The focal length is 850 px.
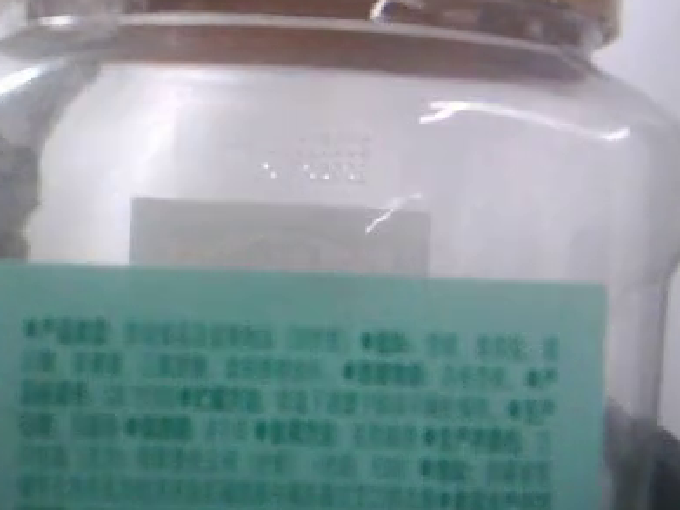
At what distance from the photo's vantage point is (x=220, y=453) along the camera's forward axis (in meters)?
0.074

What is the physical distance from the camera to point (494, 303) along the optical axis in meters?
0.077

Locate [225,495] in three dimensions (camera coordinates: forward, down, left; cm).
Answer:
(7.4, 2.0, 1.0)

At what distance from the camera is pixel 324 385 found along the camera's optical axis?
75mm

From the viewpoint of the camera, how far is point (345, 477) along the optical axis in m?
0.075

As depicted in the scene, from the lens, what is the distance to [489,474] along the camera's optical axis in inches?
3.02

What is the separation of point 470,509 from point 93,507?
3.2cm

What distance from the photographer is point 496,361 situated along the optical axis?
0.077 metres

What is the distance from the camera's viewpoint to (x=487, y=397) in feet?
0.252

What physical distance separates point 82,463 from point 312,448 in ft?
0.065

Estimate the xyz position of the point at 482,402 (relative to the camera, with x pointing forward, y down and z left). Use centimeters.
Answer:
(7.7, 1.3, -1.2)

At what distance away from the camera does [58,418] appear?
0.240ft

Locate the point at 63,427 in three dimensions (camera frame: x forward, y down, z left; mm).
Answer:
(73, 15, 24)

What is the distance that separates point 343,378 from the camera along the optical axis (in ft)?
0.246
